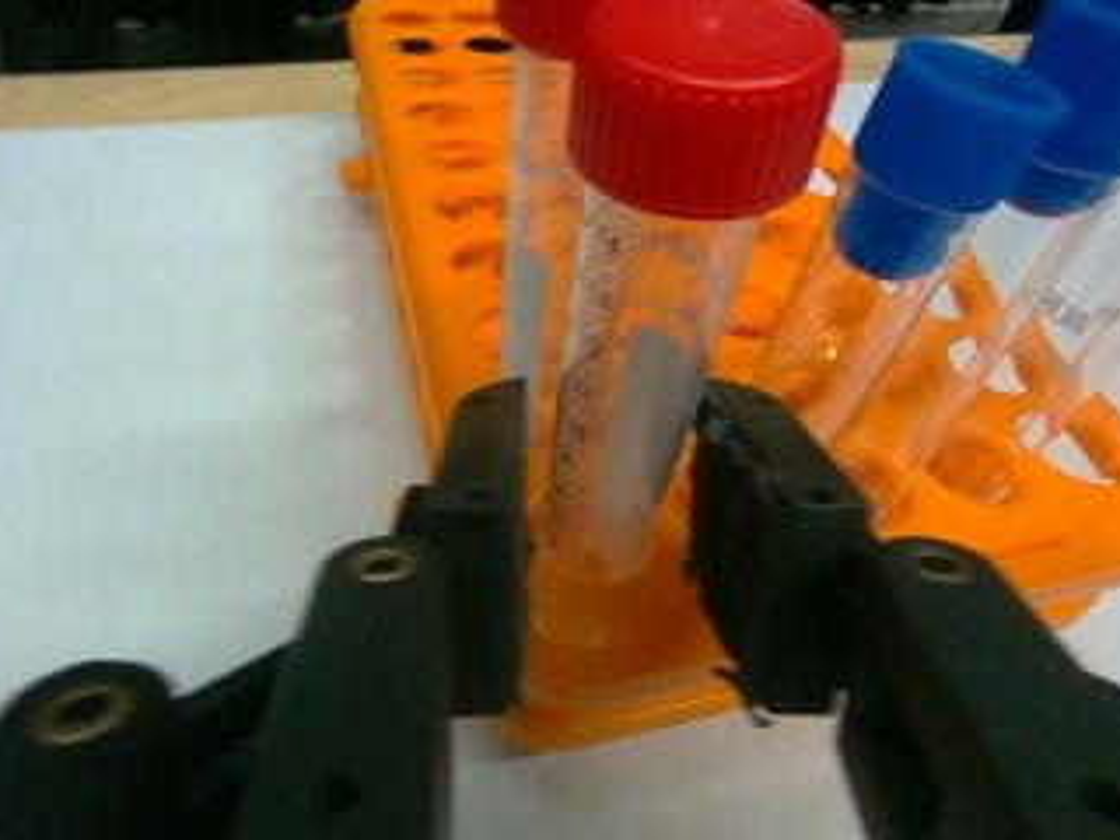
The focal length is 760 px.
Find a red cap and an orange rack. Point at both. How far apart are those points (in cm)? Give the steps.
Red cap: at (705, 75), depth ~ 5.1 cm
Orange rack: at (1079, 533), depth ~ 12.2 cm
Offset in the image plane ~ 8.7 cm
Depth offset = 12.2 - 5.1 = 7.1 cm
Total distance = sqrt(offset in the image plane**2 + depth offset**2) = sqrt(8.7**2 + 7.1**2) = 11.2 cm
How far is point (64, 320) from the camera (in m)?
0.205
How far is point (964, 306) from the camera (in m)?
0.094
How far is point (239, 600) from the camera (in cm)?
15.3
